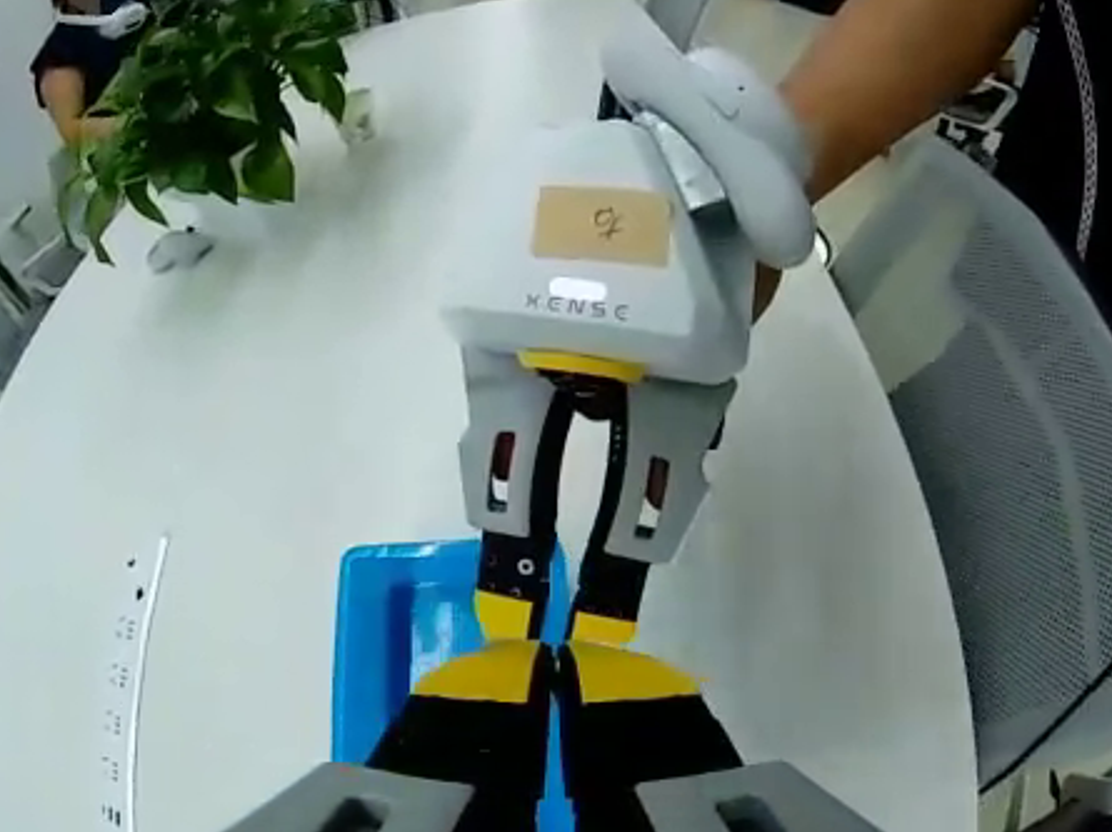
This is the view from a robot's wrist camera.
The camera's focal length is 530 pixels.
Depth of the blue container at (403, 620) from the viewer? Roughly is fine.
0.29 meters
